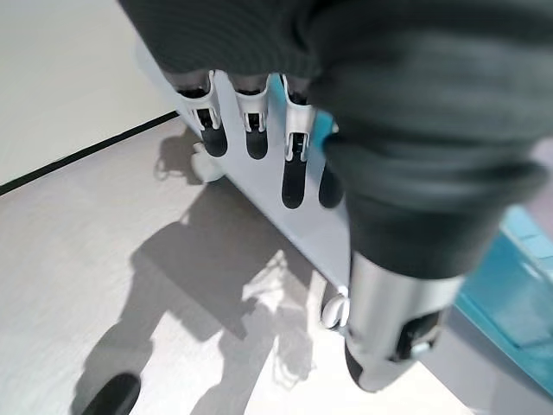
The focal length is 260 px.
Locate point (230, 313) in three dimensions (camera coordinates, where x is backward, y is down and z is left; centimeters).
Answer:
(-70.5, 22.7, 11.3)

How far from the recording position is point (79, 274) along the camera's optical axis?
0.584 m

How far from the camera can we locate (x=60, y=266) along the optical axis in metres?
0.574

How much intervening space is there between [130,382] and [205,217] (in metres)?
0.425

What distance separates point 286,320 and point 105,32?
0.770 m

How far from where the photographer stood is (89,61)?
0.511 metres

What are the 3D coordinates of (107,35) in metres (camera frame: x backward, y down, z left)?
(-0.496, -0.357, 0.306)

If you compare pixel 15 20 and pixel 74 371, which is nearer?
pixel 15 20

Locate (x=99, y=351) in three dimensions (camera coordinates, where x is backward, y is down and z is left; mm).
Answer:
(-553, 255, 358)

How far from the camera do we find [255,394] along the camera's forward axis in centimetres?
65.9

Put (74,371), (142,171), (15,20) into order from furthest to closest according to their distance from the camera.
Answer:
(142,171), (74,371), (15,20)

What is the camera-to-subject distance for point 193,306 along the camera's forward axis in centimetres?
66.8

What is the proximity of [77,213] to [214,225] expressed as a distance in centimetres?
32.3

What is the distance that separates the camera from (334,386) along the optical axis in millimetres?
773

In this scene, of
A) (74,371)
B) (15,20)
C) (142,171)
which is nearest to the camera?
(15,20)

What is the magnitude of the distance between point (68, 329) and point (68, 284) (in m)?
0.092

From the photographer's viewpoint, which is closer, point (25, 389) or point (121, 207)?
point (25, 389)

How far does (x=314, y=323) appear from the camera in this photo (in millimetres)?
814

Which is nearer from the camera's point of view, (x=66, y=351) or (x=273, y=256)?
(x=66, y=351)

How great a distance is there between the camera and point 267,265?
800 millimetres

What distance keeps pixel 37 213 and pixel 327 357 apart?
0.825m

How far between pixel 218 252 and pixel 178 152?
0.333 metres

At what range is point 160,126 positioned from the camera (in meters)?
0.798
